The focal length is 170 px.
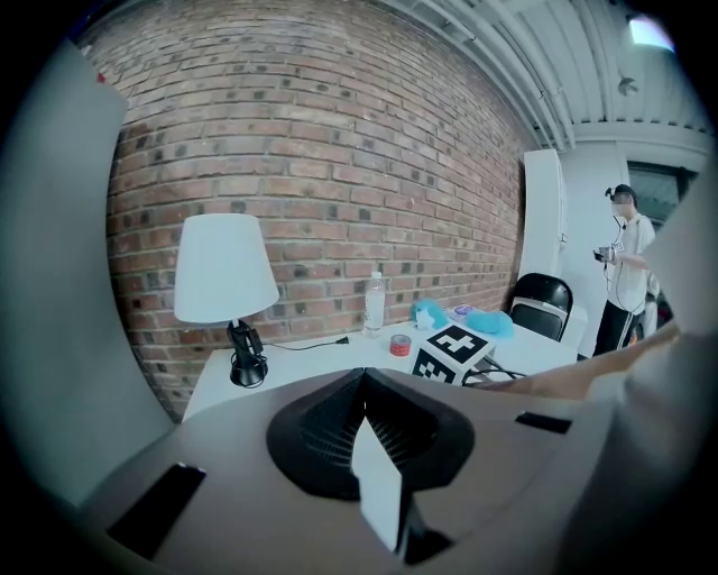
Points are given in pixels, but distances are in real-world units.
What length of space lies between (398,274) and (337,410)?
0.581 m

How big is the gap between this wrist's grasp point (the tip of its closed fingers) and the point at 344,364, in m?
0.364

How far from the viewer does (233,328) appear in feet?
1.038

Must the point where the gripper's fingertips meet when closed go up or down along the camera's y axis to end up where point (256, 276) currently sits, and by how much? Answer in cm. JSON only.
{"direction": "up", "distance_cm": 7.0}

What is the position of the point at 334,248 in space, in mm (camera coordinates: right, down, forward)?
(-80, -113, 500)

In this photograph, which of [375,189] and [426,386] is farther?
[375,189]

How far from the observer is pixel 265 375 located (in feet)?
1.171

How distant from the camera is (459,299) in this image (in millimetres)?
839

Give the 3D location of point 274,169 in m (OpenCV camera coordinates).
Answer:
(-0.232, -0.312, 0.371)

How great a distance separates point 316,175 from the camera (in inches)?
16.63

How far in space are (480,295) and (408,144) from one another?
0.922m

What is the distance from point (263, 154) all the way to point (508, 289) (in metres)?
1.715

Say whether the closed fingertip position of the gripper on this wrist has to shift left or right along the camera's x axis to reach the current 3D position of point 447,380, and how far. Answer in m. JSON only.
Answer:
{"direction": "right", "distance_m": 0.076}

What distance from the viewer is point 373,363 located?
0.446 metres

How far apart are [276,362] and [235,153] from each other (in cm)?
57.1

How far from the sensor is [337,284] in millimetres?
532

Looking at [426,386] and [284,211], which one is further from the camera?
[284,211]

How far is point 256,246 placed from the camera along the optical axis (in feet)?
0.928

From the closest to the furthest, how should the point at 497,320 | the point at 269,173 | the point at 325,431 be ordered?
the point at 325,431 < the point at 269,173 < the point at 497,320

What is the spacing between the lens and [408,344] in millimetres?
472

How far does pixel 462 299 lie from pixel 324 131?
3.149 feet

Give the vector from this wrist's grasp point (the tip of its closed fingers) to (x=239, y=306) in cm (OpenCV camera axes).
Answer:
(-20.5, -2.2, 13.0)

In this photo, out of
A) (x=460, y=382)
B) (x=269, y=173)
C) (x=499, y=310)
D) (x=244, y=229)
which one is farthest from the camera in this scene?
(x=499, y=310)

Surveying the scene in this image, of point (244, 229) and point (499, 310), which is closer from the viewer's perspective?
point (244, 229)

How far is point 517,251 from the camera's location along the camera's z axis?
1085mm

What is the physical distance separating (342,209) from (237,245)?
1.054 feet

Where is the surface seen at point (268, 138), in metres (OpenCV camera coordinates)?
(-0.249, -0.397, 0.338)
